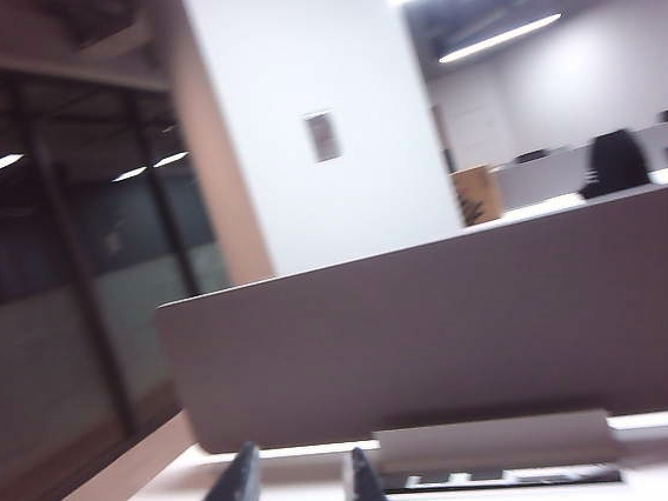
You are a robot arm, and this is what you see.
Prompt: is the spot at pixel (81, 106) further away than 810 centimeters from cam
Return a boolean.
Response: False

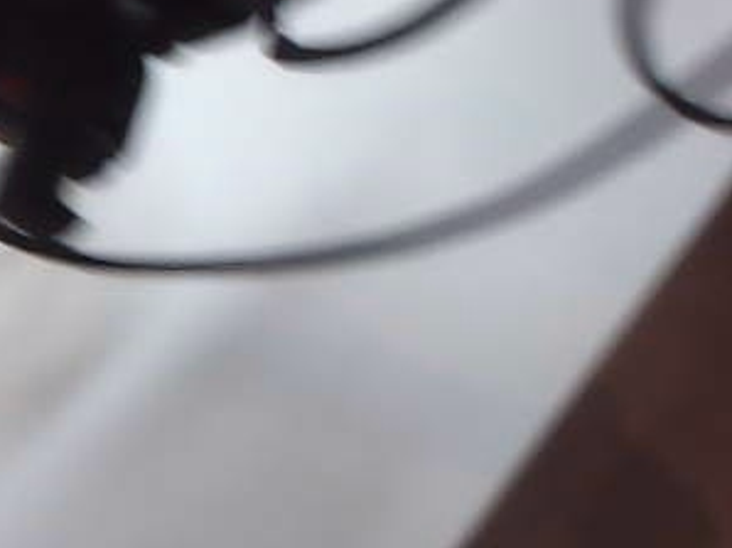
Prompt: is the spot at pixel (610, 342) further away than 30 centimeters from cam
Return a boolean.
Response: True

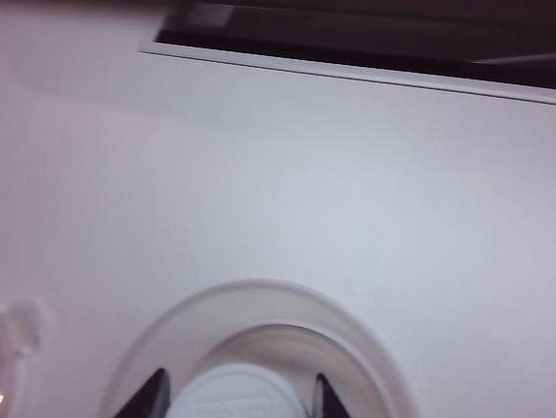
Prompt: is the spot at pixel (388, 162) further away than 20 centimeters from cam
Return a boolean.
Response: True

